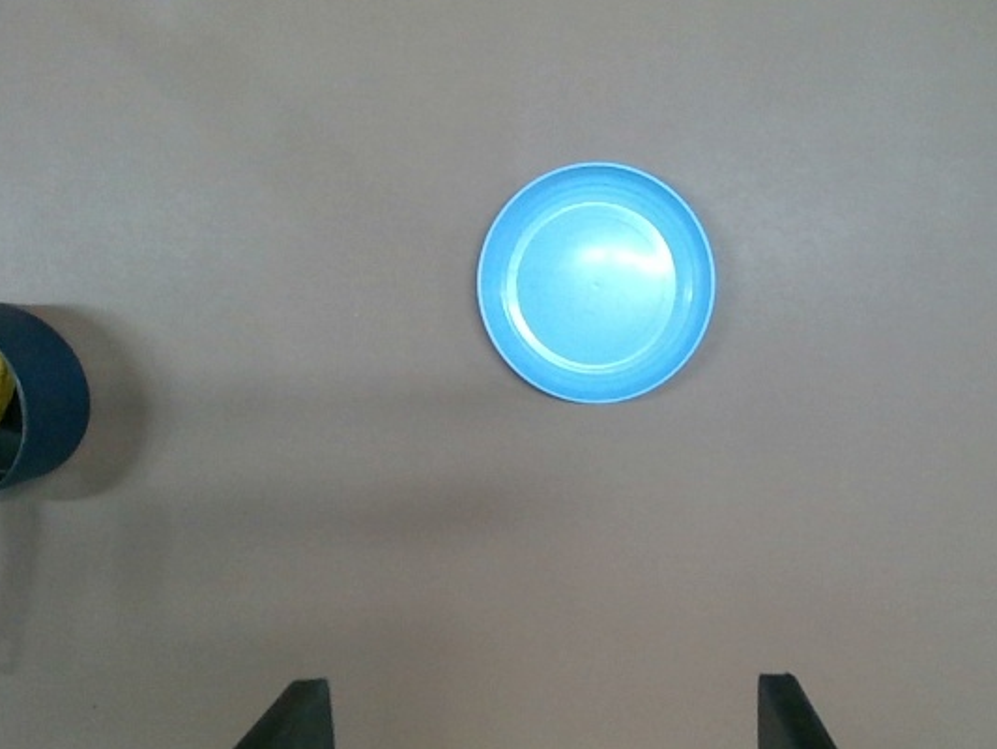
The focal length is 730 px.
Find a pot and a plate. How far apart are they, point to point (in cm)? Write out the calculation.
Pot: at (40, 405), depth ≈ 56.9 cm
Plate: at (597, 287), depth ≈ 61.6 cm
Offset in the image plane ≈ 45.4 cm
Depth offset = 61.6 − 56.9 = 4.7 cm
Distance = √(offset in the image plane² + depth offset²) = √(45.4² + 4.7²) = 45.6 cm
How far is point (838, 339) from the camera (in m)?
0.632
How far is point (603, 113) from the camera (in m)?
0.600
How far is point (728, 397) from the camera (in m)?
0.640
